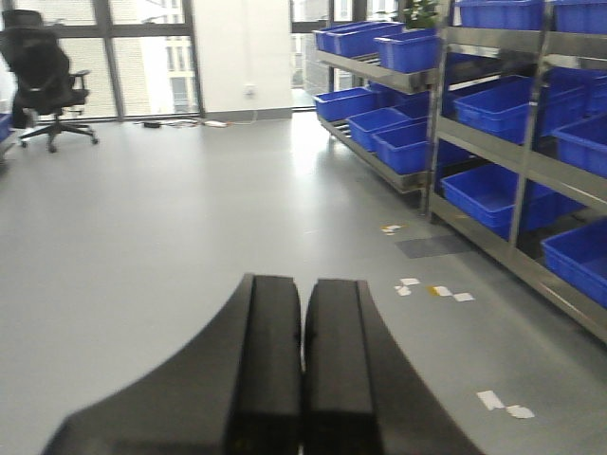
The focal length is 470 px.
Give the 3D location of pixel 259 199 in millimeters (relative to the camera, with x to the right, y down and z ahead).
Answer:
(-207, -36, 2772)

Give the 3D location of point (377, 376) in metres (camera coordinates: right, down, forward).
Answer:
(0.014, 0.029, 0.080)

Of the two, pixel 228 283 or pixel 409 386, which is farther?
pixel 228 283

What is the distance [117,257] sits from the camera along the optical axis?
84.52 inches

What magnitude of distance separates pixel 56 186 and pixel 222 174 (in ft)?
3.48

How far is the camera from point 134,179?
3152 millimetres

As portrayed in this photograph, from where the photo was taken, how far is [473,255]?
2.10 metres

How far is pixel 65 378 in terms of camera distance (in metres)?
1.45

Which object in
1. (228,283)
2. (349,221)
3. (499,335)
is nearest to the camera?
(499,335)

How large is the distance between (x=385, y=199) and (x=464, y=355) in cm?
132.1

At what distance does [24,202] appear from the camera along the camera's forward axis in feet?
9.19

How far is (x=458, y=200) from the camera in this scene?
2.13 metres

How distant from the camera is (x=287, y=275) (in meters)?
1.97

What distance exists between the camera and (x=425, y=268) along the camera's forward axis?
200.5 cm

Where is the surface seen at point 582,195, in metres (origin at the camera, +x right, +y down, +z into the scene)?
(0.880, -0.030, 1.456)

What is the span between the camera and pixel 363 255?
2.13 meters

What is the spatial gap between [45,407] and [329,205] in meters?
1.71

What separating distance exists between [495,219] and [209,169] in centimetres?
202.3

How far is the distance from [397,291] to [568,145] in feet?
2.57

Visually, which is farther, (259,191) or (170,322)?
(259,191)

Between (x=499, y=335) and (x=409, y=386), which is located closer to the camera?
(x=409, y=386)

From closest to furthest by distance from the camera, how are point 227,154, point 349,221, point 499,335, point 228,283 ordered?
point 499,335, point 228,283, point 349,221, point 227,154

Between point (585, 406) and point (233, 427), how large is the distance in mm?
1581
